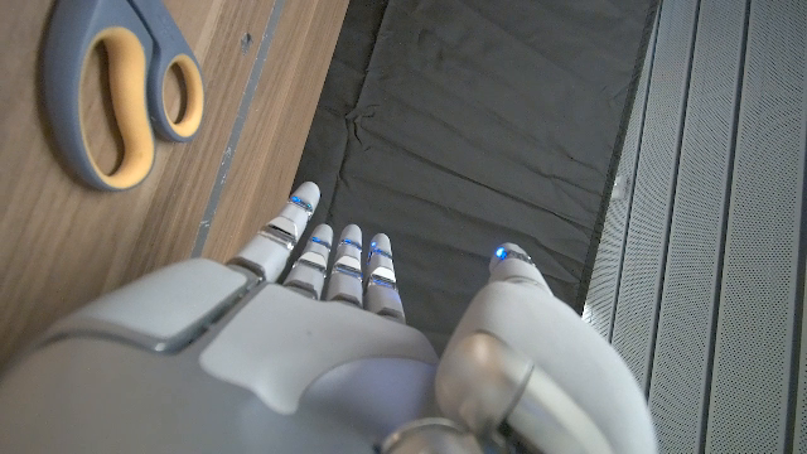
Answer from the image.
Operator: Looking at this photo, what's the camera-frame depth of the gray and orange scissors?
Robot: About 4.8 inches
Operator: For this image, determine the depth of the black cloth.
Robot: About 28.7 inches
